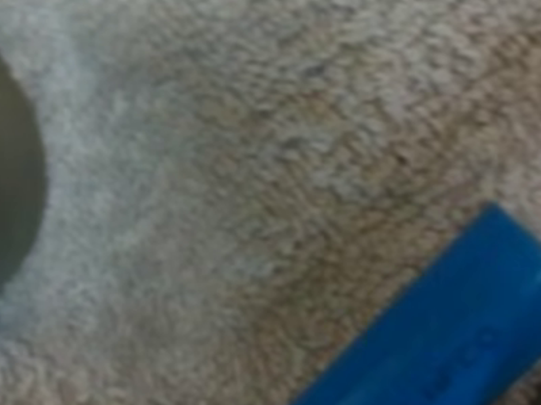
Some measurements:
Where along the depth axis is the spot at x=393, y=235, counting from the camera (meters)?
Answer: Roughly 0.108 m.
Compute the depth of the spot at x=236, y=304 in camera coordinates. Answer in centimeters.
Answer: Estimated at 11.2 cm.
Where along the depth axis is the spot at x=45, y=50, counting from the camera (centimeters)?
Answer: Roughly 10.9 cm from the viewpoint.
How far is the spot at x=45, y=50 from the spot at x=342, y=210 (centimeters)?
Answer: Estimated: 4.4 cm.
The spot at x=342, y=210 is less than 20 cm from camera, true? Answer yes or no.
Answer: Yes.
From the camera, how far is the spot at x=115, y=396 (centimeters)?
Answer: The spot at x=115, y=396 sits about 11.6 cm away.
